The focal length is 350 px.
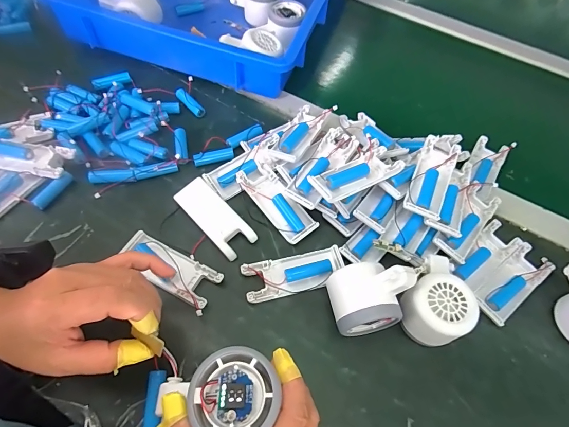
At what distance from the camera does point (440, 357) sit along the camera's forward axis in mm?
339

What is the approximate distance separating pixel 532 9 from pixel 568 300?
864 millimetres

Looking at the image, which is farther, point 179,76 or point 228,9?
point 228,9

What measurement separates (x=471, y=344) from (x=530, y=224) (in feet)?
0.583

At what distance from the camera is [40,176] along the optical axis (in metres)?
0.397

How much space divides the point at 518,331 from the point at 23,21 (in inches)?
30.86

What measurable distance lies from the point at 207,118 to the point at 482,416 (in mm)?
459

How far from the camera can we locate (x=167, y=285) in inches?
13.72

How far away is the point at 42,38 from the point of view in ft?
1.761

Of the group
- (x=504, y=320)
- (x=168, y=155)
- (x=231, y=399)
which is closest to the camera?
(x=231, y=399)

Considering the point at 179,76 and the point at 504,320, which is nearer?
the point at 504,320

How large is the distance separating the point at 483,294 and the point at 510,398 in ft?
0.322

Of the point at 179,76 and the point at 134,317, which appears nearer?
the point at 134,317

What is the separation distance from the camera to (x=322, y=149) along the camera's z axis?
1.354 ft

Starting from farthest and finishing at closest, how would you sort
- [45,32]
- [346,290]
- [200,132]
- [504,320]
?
[45,32]
[200,132]
[504,320]
[346,290]

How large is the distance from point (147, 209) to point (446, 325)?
330mm

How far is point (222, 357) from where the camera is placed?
0.235 meters

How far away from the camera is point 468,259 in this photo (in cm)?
38.1

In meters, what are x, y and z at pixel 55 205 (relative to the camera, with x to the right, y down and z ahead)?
(-0.257, -0.009, 0.394)

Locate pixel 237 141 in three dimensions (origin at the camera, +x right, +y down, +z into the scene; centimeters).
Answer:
(-6.0, -9.2, 45.1)

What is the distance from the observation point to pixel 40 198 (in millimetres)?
388

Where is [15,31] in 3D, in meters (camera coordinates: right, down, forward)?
(-0.413, -0.279, 0.540)

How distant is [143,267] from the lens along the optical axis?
296 millimetres
